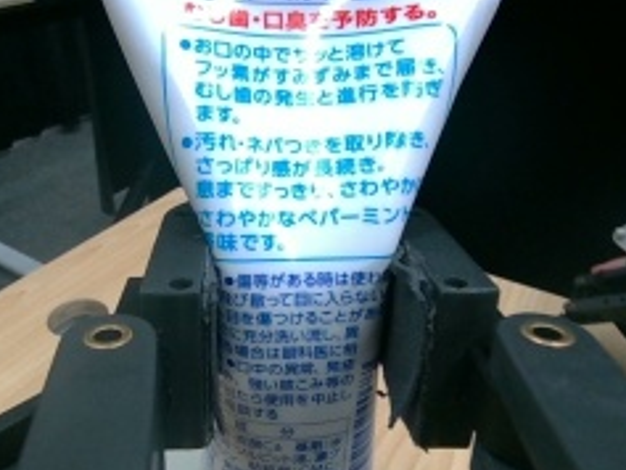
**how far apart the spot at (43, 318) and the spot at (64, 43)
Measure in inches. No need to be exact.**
Approximately 91 inches.

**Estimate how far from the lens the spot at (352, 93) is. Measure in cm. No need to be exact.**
The depth is 9 centimetres.

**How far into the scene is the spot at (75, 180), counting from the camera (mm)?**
That's 2084 millimetres.

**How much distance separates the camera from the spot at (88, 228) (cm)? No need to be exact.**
Around 180 centimetres.

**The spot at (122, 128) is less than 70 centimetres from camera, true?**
no

